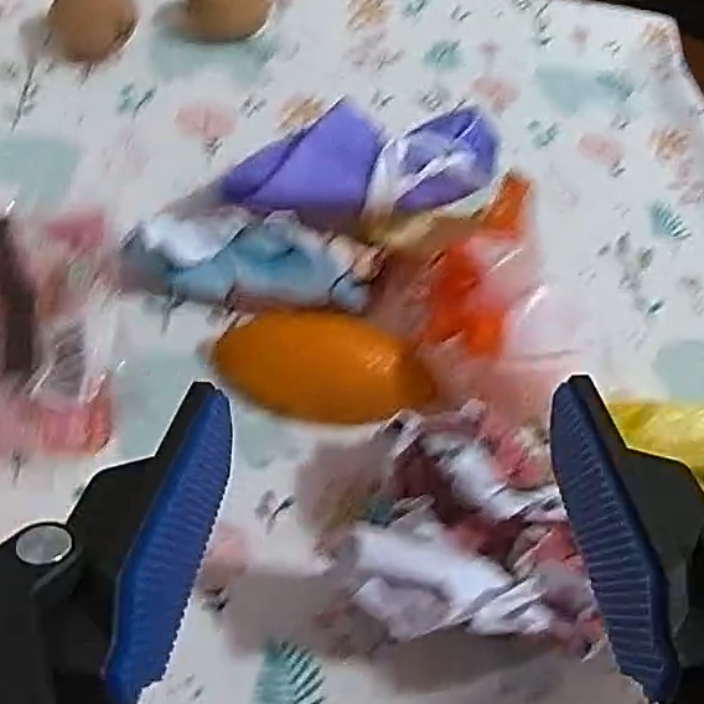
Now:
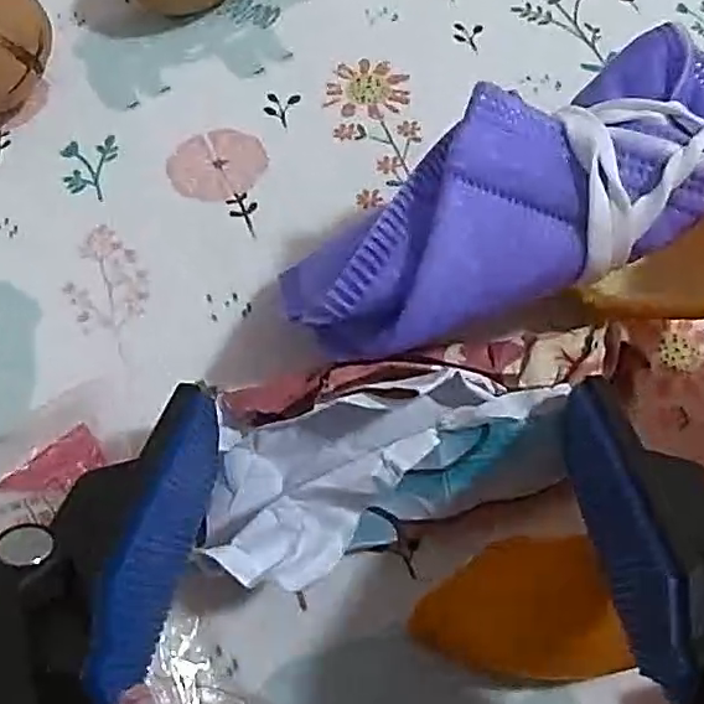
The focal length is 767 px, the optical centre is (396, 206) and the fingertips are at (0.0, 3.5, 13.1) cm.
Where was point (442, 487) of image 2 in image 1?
[260, 270]
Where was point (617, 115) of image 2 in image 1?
[420, 135]
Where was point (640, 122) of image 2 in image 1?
[430, 139]
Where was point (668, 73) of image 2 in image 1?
[461, 127]
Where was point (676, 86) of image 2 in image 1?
[462, 132]
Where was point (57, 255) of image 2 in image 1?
[101, 138]
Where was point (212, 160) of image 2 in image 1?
[203, 120]
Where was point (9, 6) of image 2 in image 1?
[118, 1]
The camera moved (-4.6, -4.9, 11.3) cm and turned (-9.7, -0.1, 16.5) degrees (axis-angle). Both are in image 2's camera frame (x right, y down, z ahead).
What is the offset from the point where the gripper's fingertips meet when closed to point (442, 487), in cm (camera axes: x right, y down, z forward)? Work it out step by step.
In image 1: (260, 270)
Lens distortion: small
With the camera's turn undone = (260, 270) rotated by (9.7, 0.1, -16.5) degrees = (267, 177)
Disparity in y = 177 − 487 = -310 px
Pixels from centre = 177 − 206 = -29 px
Depth = (focal length × move down − pixels from centre × move ahead) ÷ disparity = (767 × (-4.9) − (-29) × 11.3) ÷ (-310) = (-3758.3 − (-327.7)) ÷ (-310) = -3430.6 ÷ (-310) = 11.1 cm
Right of the camera ≈ 0.7 cm
Down from the camera ≈ 4.3 cm
From the fingertips = (right, down, depth) − fingertips = (0.7, 4.3, 11.1) − (0.0, 3.5, 13.1) = (0.7, 0.8, -2.0) cm
Is that point where the fingertips would close? yes
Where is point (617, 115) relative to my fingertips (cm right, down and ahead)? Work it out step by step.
In image 1: (420, 135)
Lens distortion: small
With the camera's turn undone = (420, 135) rotated by (9.7, 0.1, -16.5) degrees = (381, -2)
Disparity in x = 381 − 617 = -236 px
Pixels from centre = 381 − 396 = -15 px
Depth = (focal length × move right − pixels from centre × move ahead) ÷ disparity = (767 × (-4.6) − (-15) × 11.3) ÷ (-236) = (-3528.2 − (-169.5)) ÷ (-236) = -3358.7 ÷ (-236) = 14.2 cm
Right of the camera = (x − centre x) × depth ÷ focal length = (617 − 396) × 14.2 ÷ 767 = 4.1 cm
Down from the camera = (y − centre y) × depth ÷ focal length = (115 − 206) × 14.2 ÷ 767 = -1.7 cm
From the fingertips = (right, down, depth) − fingertips = (4.1, -1.7, 14.2) − (0.0, 3.5, 13.1) = (4.1, -5.2, 1.1) cm
Is that point where the fingertips would close? no
